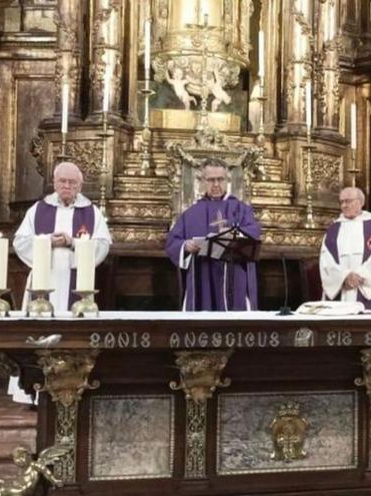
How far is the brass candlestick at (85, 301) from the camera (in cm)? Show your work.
Edge pixels: (71, 309), (98, 309)
Physical span ≈ 13.0 cm
Apparent span = 98 - 71 = 27 px
Focal length ≈ 990 px
Depth = focal length * physical span / apparent span = 990 * 13.0 / 27 = 476.7 cm
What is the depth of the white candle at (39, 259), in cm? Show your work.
Edge pixels: (42, 234), (40, 290)
Physical span ≈ 25.8 cm
Apparent span = sqrt((42 - 40)^2 + (290 - 234)^2) = 56 px
Depth = focal length * physical span / apparent span = 990 * 25.8 / 56 = 456.1 cm
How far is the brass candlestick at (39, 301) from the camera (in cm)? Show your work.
Edge pixels: (26, 308), (53, 308)
Physical span ≈ 12.8 cm
Apparent span = 53 - 26 = 27 px
Depth = focal length * physical span / apparent span = 990 * 12.8 / 27 = 469.3 cm
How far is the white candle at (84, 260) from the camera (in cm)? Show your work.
Edge pixels: (84, 235), (85, 291)
Physical span ≈ 26.4 cm
Apparent span = sqrt((85 - 84)^2 + (291 - 235)^2) = 56 px
Depth = focal length * physical span / apparent span = 990 * 26.4 / 56 = 466.7 cm
